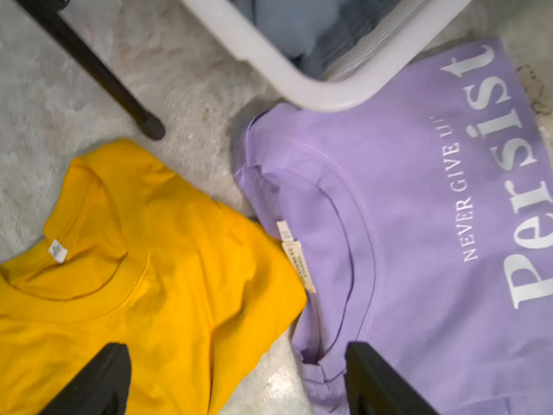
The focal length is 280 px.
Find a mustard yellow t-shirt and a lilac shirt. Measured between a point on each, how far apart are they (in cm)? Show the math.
Mustard yellow t-shirt: at (174, 279), depth ≈ 22.4 cm
Lilac shirt: at (413, 186), depth ≈ 23.9 cm
Gap in the image plane ≈ 21.0 cm
Depth gap = 23.9 - 22.4 = 1.5 cm
Straight-line distance = √(gap in the image plane² + depth gap²) = √(21.0² + 1.5²) = 21.1 cm
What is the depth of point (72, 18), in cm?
26.8
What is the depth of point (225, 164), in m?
0.254
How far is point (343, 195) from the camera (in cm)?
24.1
